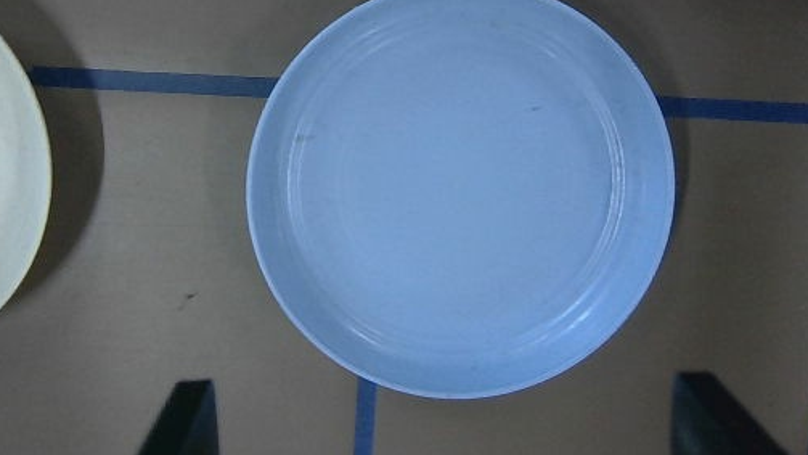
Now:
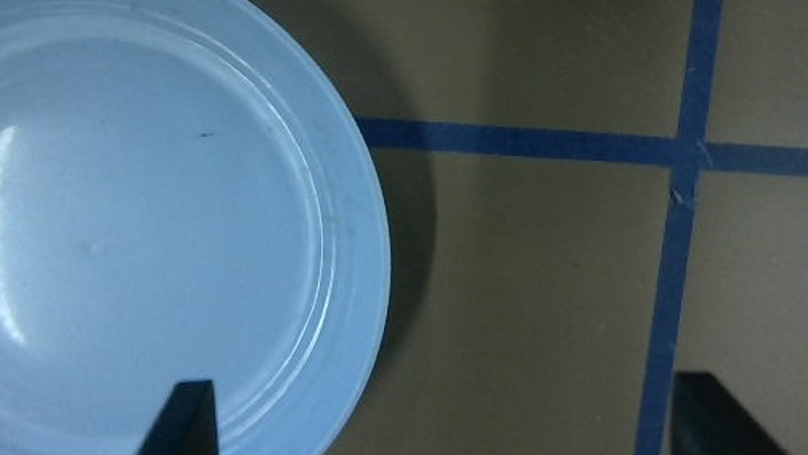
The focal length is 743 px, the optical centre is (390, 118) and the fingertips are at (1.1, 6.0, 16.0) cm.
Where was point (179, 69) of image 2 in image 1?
[517, 63]
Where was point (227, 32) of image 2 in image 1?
[559, 38]
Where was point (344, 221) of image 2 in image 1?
[630, 166]
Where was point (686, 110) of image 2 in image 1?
out of view
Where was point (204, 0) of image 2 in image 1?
[550, 17]
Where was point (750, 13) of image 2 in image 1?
out of view
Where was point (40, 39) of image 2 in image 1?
[426, 45]
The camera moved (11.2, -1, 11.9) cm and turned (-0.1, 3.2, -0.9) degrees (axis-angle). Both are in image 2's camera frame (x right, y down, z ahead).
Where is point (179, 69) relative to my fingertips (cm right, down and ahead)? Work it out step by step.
In image 1: (517, 63)
Lens distortion: small
With the camera's turn undone = (517, 63) rotated by (0.1, -3.2, 0.9) degrees = (476, 64)
Shift in x = 476 − 179 = 297 px
Pixels from centre = 476 − 390 = 86 px
Depth = (focal length × move right − pixels from centre × move ahead) ÷ shift = (743 × 11.2 − 86 × 11.9) ÷ 297 = (8321.6 − 1023.4) ÷ 297 = 7298.2 ÷ 297 = 24.6 cm
Right of the camera = (x − centre x) × depth ÷ focal length = (179 − 390) × 24.6 ÷ 743 = -7.0 cm
Down from the camera = (y − centre y) × depth ÷ focal length = (69 − 118) × 24.6 ÷ 743 = -1.6 cm
Offset = (right, down, depth) − fingertips = (-7.0, -1.6, 24.6) − (1.1, 6.0, 16.0) = (-8.1, -7.6, 8.6) cm
Would closing now pinch that exact spot? no
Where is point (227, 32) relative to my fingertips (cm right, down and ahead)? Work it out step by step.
In image 1: (559, 38)
Lens distortion: small
With the camera's turn undone = (559, 38) rotated by (0.1, -3.2, 0.9) degrees = (517, 40)
Shift in x = 517 − 227 = 290 px
Pixels from centre = 517 − 390 = 127 px
Depth = (focal length × move right − pixels from centre × move ahead) ÷ shift = (743 × 11.2 − 127 × 11.9) ÷ 290 = (8321.6 − 1511.3) ÷ 290 = 6810.3 ÷ 290 = 23.5 cm
Right of the camera = (x − centre x) × depth ÷ focal length = (227 − 390) × 23.5 ÷ 743 = -5.2 cm
Down from the camera = (y − centre y) × depth ÷ focal length = (32 − 118) × 23.5 ÷ 743 = -2.7 cm
Offset = (right, down, depth) − fingertips = (-5.2, -2.7, 23.5) − (1.1, 6.0, 16.0) = (-6.3, -8.7, 7.5) cm
Would closing now pinch that exact spot? no
